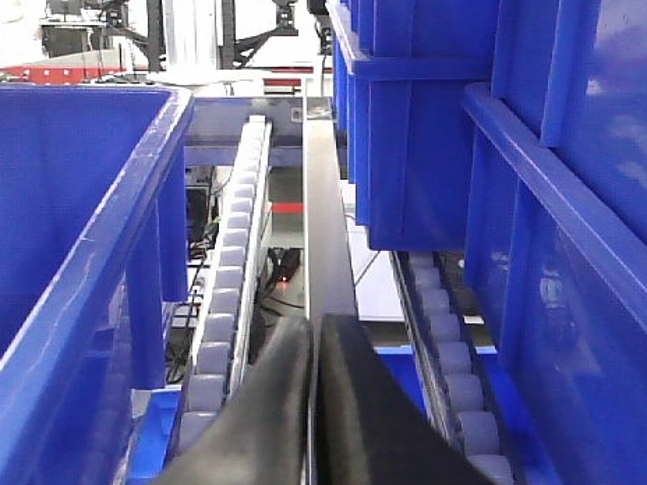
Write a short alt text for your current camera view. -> Blue plastic bins and roller tracks seen from behind a dark gripper.
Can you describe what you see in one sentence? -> Dark gripper fingers point ahead along a metal bar between two roller tracks, with large blue plastic bins on the left and right.
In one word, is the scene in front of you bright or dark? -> Bright
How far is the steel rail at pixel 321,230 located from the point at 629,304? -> Approx. 37.6 centimeters
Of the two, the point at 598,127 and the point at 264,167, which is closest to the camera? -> The point at 598,127
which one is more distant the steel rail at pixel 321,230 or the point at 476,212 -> The steel rail at pixel 321,230
